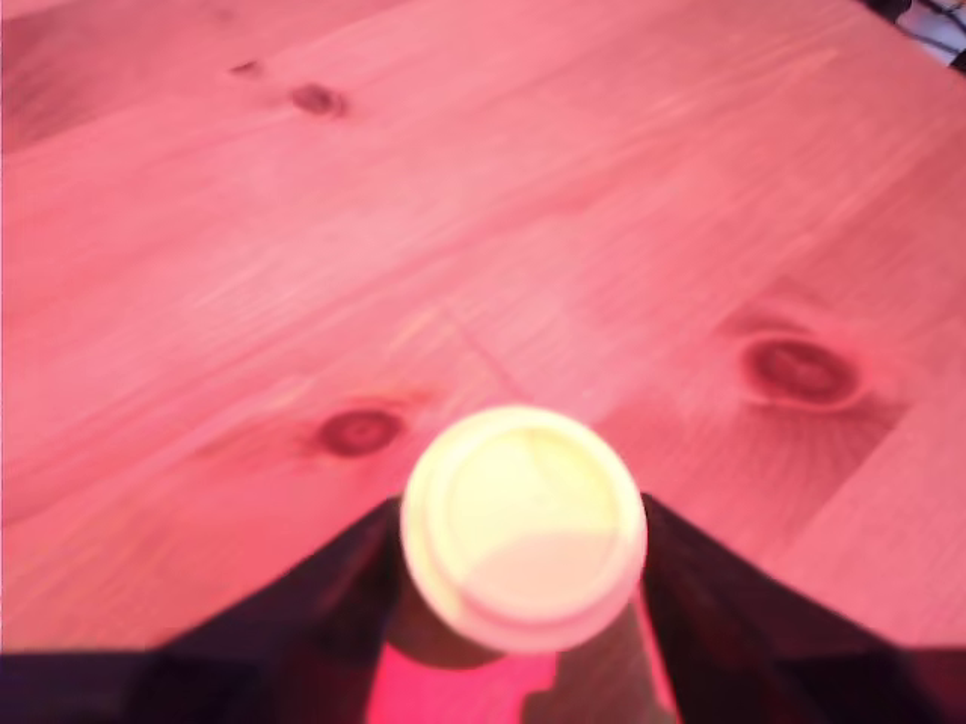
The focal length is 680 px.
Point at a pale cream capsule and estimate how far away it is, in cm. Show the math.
Pixel: (524, 531)
Endpoints: (523, 408), (523, 652)
Size in the image = 652 − 408 = 244 px
Actual size ≈ 3.4 cm
Distance = focal length × actual size / size in the image = 680 × 3.4 / 244 = 9.5 cm
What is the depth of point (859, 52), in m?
0.235
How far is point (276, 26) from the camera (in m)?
0.196
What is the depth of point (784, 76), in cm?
22.2
